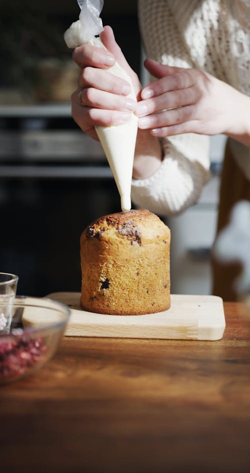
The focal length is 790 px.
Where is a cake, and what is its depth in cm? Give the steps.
Location: (126, 264)
Opposite edges: (120, 314), (132, 210)
Span in pixels = sqrt((132 - 120)**2 + (314 - 210)**2) = 105 px
True span ~ 11.3 cm
Depth = focal length * true span / span in pixels = 790 * 11.3 / 105 = 85.0 cm
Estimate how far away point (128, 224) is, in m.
0.847
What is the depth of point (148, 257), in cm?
85.0
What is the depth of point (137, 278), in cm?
84.7
